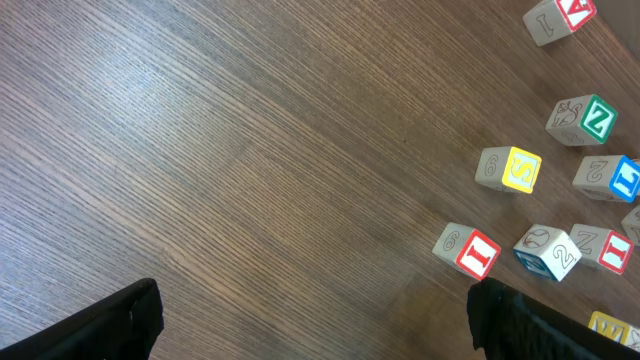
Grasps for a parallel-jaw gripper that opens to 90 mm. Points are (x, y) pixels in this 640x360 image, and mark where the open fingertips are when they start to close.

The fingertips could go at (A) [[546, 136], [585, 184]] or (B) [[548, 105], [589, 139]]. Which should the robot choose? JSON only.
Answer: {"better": "B", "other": "slips"}

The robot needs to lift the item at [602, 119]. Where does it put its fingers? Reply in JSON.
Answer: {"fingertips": [[565, 86], [573, 160]]}

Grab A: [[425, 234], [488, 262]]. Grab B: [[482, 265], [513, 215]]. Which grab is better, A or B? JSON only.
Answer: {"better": "A", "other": "slips"}

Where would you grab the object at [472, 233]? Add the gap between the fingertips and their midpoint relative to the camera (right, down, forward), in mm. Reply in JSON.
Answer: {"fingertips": [[439, 275], [475, 223]], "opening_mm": 52, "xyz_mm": [110, 55, 259]}

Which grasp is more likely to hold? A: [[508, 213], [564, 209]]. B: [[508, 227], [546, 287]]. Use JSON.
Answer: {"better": "B", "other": "slips"}

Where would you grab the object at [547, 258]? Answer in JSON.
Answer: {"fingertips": [[507, 222], [549, 290]]}

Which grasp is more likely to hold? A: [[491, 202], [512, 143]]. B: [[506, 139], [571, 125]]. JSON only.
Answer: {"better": "A", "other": "finger_hits_object"}

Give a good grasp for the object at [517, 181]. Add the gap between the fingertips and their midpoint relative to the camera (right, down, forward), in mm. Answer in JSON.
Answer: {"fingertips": [[468, 152], [522, 194]], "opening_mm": 64, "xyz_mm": [144, -6, 265]}

